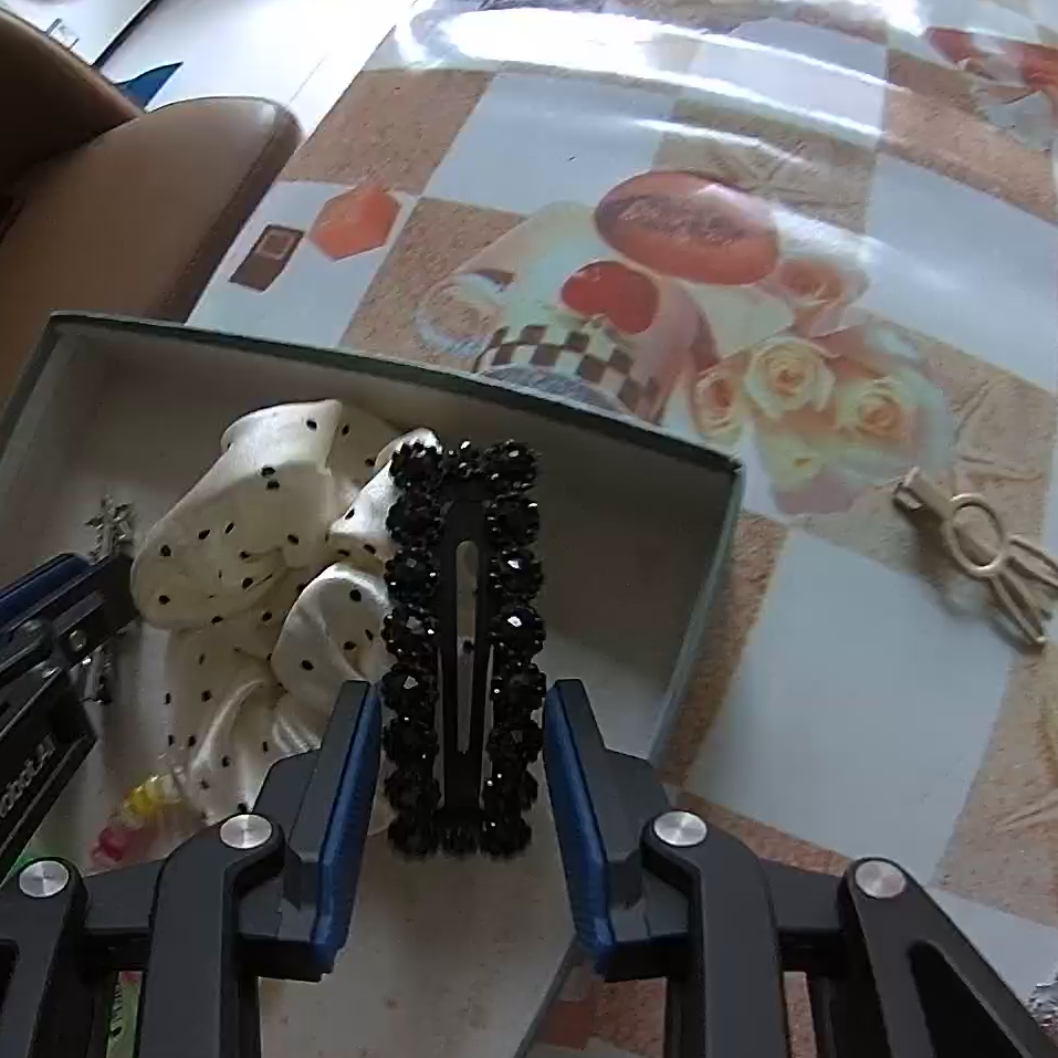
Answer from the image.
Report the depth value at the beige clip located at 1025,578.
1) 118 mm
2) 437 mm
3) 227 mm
1
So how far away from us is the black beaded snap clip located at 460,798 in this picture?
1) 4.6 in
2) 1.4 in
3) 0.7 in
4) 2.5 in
1
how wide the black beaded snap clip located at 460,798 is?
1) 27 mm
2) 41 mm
1
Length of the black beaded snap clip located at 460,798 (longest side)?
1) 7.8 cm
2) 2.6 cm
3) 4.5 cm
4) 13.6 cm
1
